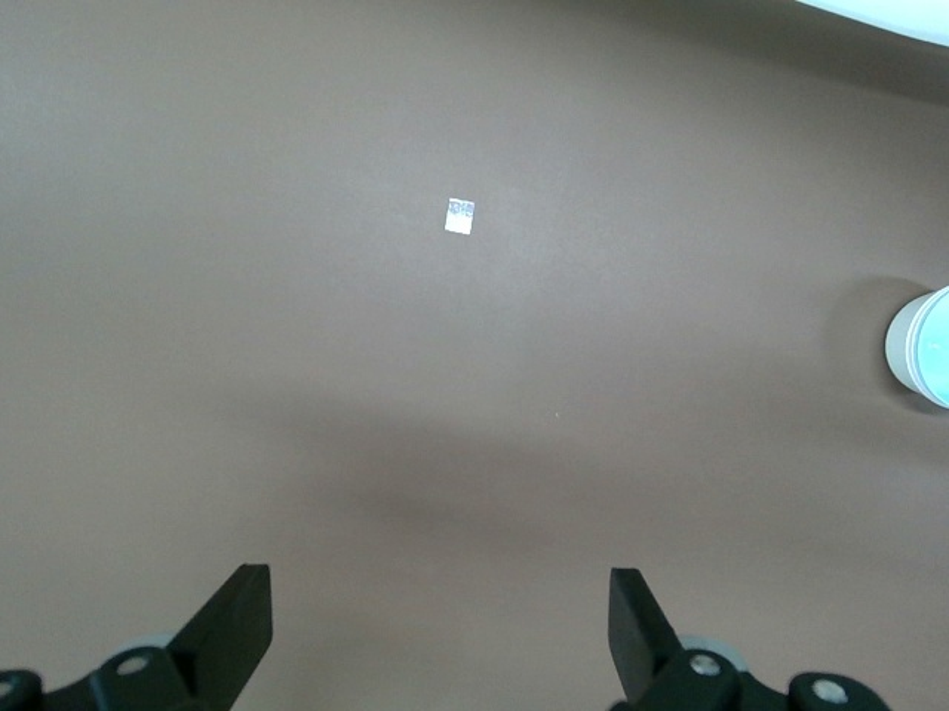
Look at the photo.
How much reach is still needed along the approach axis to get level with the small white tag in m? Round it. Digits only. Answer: 0.39
